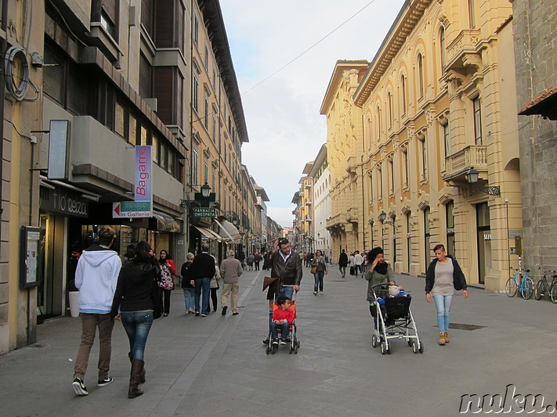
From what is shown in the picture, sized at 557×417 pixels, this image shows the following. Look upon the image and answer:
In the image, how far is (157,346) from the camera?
859 cm

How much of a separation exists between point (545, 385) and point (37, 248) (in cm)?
796

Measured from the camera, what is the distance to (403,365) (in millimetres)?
7071

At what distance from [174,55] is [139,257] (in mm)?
16402

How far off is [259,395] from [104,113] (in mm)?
9259

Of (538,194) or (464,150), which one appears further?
(464,150)

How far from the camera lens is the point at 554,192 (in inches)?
575

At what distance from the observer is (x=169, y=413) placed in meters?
5.12

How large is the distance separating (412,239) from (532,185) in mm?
15648

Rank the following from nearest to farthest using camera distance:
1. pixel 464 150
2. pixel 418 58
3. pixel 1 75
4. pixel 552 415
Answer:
pixel 552 415 → pixel 1 75 → pixel 464 150 → pixel 418 58

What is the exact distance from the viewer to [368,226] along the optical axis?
44209mm

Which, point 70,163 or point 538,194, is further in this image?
point 538,194

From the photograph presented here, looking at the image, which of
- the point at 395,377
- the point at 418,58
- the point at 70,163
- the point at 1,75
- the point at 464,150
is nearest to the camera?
the point at 395,377

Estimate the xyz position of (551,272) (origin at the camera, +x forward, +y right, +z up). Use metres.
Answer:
(14.76, 8.04, -1.89)

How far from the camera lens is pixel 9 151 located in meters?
7.94

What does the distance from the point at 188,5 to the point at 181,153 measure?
7318mm

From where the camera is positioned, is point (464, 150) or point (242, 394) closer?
point (242, 394)

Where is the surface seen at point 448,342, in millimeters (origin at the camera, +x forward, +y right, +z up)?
(8675, 2934, -2312)

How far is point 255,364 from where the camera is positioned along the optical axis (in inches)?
289

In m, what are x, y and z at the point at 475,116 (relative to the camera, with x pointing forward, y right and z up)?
(21.96, 8.60, 4.04)

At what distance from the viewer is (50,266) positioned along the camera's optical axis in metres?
11.9

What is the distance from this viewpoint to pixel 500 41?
1884 centimetres

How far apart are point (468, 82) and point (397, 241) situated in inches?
585
